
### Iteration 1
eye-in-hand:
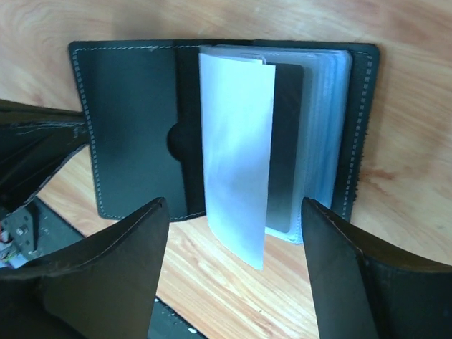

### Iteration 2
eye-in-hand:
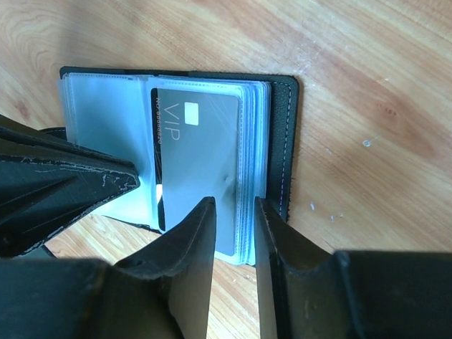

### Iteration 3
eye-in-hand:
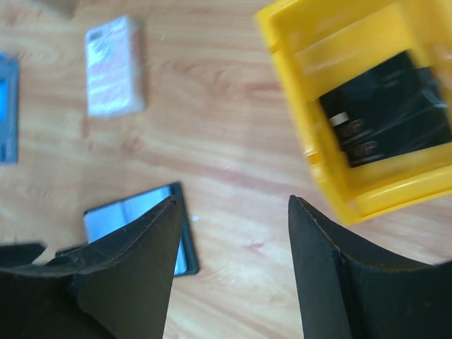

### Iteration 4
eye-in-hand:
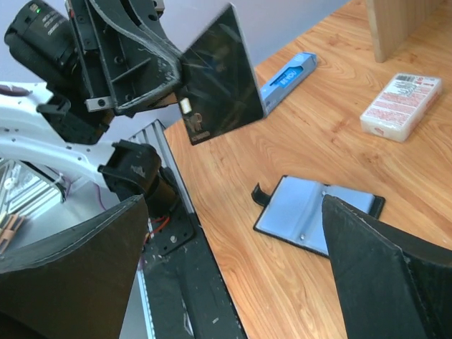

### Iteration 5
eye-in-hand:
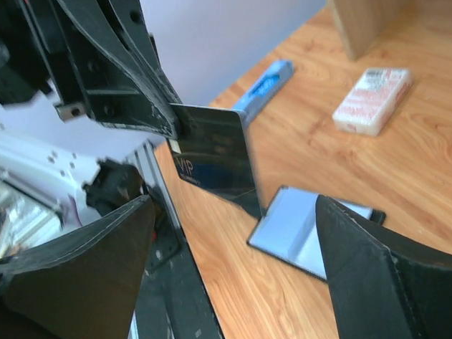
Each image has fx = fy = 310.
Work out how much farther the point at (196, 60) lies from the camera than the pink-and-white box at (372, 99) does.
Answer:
32.4 cm
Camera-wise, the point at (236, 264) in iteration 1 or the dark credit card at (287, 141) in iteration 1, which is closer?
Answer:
The dark credit card at (287, 141) in iteration 1
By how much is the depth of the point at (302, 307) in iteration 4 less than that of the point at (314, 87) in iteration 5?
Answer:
21.3 cm
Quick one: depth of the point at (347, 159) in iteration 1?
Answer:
14.2 cm
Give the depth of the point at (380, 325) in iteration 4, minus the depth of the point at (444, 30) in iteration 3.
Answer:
-10.9 cm
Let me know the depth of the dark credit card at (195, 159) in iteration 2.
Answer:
15.9 cm
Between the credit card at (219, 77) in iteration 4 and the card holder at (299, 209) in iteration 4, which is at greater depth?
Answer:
The card holder
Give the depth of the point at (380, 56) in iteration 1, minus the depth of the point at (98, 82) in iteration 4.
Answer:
-12.8 cm
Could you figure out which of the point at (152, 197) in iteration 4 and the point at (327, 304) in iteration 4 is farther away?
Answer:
The point at (152, 197) in iteration 4
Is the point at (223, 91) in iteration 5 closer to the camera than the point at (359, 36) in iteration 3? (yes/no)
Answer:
No
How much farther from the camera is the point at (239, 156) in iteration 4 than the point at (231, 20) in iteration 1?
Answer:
42.4 cm
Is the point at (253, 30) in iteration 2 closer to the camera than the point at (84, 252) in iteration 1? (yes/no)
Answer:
No
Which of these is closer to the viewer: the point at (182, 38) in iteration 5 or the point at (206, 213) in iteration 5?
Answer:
The point at (206, 213) in iteration 5
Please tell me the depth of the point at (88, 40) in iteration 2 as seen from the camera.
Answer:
18.8 cm
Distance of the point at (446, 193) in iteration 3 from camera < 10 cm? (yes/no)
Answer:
No
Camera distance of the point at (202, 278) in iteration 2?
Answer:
10.5 cm
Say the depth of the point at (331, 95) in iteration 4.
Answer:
55.7 cm
